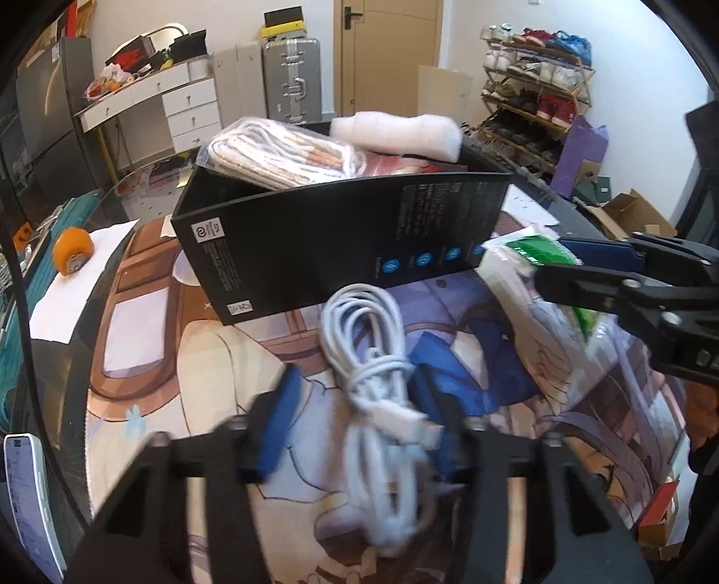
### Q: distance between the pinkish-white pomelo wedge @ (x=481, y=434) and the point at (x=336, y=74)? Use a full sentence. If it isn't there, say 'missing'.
missing

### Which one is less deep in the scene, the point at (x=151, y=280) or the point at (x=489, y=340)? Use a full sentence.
Depth-wise, of the point at (x=151, y=280) and the point at (x=489, y=340), the nearer is the point at (x=489, y=340).

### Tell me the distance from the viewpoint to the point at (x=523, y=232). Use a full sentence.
The range from the camera to the point at (x=523, y=232) is 13.6 centimetres.

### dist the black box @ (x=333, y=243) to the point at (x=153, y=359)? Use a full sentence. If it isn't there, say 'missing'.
The real-world distance between the black box @ (x=333, y=243) and the point at (x=153, y=359) is approximately 12.7 centimetres.

